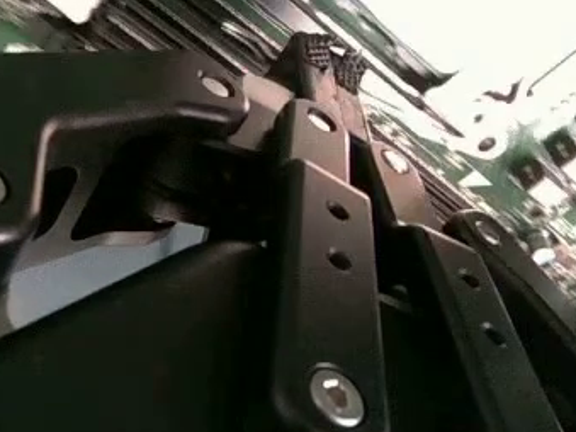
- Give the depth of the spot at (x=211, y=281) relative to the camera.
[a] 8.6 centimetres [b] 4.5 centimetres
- [a]
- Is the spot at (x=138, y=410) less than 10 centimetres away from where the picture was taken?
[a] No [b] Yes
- [b]
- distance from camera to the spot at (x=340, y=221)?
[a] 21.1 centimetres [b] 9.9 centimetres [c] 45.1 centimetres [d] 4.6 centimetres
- [b]
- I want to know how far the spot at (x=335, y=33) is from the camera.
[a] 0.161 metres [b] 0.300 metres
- [a]
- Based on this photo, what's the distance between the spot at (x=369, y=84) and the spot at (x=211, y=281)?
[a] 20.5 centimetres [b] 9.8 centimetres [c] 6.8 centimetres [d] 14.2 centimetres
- [b]
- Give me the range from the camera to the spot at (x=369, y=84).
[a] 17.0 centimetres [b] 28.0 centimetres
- [a]
